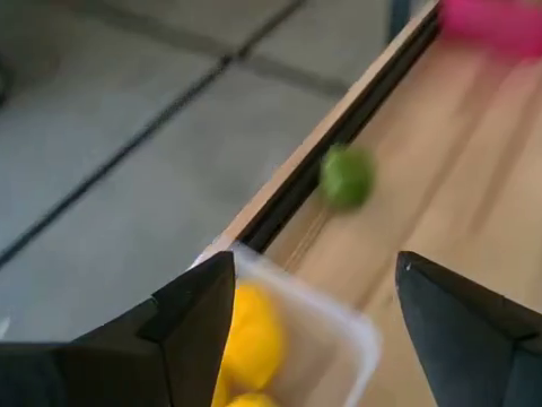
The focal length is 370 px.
<question>If the wrist camera were aimed at the yellow lemon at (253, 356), which way should it pan to aim at the green oval fruit at (348, 169), right or left?
a. left
b. right</question>
<answer>b.</answer>
<question>If you extend the line from the green oval fruit at (348, 169) through the yellow lemon beyond the yellow lemon, does it keep heading left or right horizontally?
a. right
b. left</question>
<answer>b.</answer>
